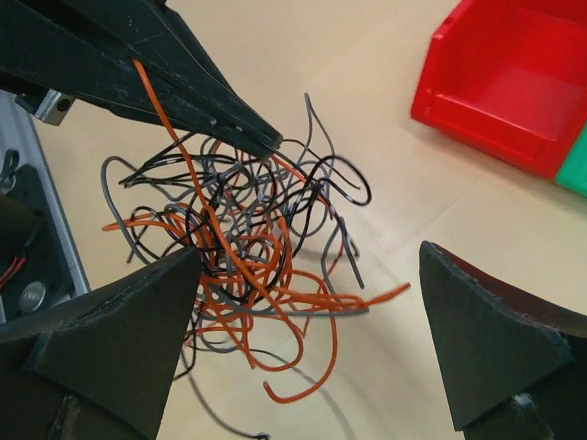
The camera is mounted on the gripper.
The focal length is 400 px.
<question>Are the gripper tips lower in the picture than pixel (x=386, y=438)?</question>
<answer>no</answer>
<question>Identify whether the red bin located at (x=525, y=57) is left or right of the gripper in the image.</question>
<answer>right</answer>
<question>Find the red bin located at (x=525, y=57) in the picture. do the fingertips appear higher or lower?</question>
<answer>lower</answer>
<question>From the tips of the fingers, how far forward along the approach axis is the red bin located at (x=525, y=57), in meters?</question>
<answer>0.245 meters</answer>
